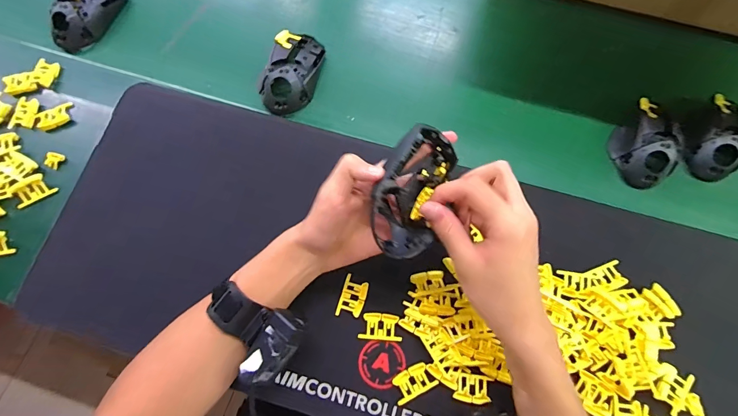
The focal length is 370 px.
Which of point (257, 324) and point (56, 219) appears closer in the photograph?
point (257, 324)

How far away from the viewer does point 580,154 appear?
47.0 cm

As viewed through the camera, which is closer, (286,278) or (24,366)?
(286,278)

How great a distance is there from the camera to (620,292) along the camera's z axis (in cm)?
39.4

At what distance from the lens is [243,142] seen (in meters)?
0.585

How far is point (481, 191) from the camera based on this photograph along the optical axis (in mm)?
289

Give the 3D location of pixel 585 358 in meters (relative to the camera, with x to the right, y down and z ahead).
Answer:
(0.217, 0.150, 0.369)

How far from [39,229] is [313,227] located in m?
0.349

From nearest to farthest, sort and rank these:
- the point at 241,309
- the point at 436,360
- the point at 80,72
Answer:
the point at 241,309, the point at 436,360, the point at 80,72

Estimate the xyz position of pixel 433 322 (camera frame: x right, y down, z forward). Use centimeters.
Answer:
(6.5, 11.6, 37.5)

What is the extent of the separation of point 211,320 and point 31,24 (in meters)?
0.741

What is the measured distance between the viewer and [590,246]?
1.854ft

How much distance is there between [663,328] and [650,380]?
2.30 inches

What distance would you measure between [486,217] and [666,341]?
263mm

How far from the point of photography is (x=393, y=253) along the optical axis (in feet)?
1.033

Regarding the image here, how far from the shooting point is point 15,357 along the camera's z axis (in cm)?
103.9

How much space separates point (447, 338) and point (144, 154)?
17.69 inches

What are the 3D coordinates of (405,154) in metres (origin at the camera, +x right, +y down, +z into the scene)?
(0.029, -0.044, 0.301)

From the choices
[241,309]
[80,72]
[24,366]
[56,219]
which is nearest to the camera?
[241,309]

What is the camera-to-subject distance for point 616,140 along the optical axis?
456 millimetres

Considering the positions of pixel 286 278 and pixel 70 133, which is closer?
pixel 286 278

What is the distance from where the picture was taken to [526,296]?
290mm

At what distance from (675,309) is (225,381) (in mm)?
450
